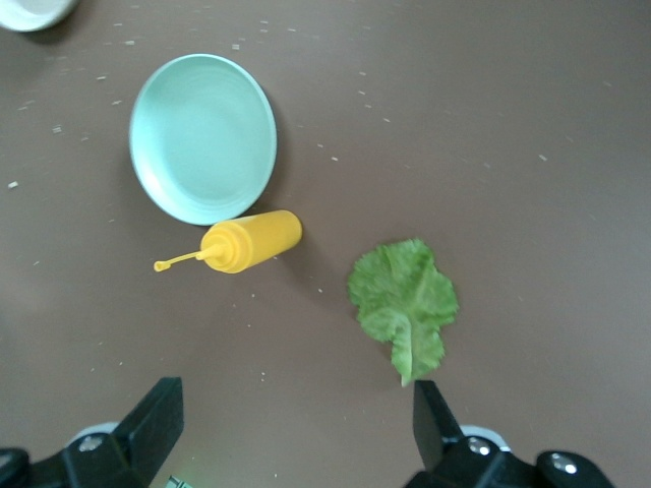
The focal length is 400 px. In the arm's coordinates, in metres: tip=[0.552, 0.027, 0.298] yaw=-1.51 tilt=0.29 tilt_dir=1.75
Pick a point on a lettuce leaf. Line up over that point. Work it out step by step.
Lettuce leaf: at (405, 300)
Going straight down, the gripper lands at: (390, 262)
Gap right in the image ≈ 0.017 m
Gap up in the image ≈ -0.044 m
Image right, in the arm's axes = (cos(yaw), sin(yaw)) = (cos(-1.51), sin(-1.51)) = (0.061, -0.998)
Image up, in the arm's axes = (-sin(yaw), cos(yaw)) = (0.998, 0.061)
Move = gap right × image right + gap up × image up = 0.017 × (0.061, -0.998) + (-0.044) × (0.998, 0.061) = (-0.043, -0.020) m
New position = tip + move = (0.552, 0.027) + (-0.043, -0.020) = (0.509, 0.007) m
Distance to move = √((-0.043)² + (-0.020)²) = 0.047 m
Lined up before moving (within 0.02 m)? 0.047 ≥ 0.02, so no
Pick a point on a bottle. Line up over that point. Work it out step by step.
Bottle: at (240, 243)
Going straight down, the gripper lands at: (390, 262)
Gap right in the image ≈ -0.112 m
Gap up in the image ≈ 0.036 m
Image right, in the arm's axes = (cos(yaw), sin(yaw)) = (cos(-1.51), sin(-1.51)) = (0.061, -0.998)
Image up, in the arm's axes = (-sin(yaw), cos(yaw)) = (0.998, 0.061)
Move = gap right × image right + gap up × image up = -0.112 × (0.061, -0.998) + 0.036 × (0.998, 0.061) = (0.029, 0.114) m
New position = tip + move = (0.552, 0.027) + (0.029, 0.114) = (0.581, 0.141) m
Distance to move = √(0.029² + 0.114²) = 0.118 m
Lined up before moving (within 0.02 m)? 0.118 ≥ 0.02, so no
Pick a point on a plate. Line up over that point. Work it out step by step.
Plate: at (201, 134)
Going straight down, the gripper lands at: (390, 262)
Gap right in the image ≈ -0.236 m
Gap up in the image ≈ 0.150 m
Image right, in the arm's axes = (cos(yaw), sin(yaw)) = (cos(-1.51), sin(-1.51)) = (0.061, -0.998)
Image up, in the arm's axes = (-sin(yaw), cos(yaw)) = (0.998, 0.061)
Move = gap right × image right + gap up × image up = -0.236 × (0.061, -0.998) + 0.150 × (0.998, 0.061) = (0.135, 0.245) m
New position = tip + move = (0.552, 0.027) + (0.135, 0.245) = (0.687, 0.272) m
Distance to move = √(0.135² + 0.245²) = 0.280 m
Lined up before moving (within 0.02 m)? 0.280 ≥ 0.02, so no
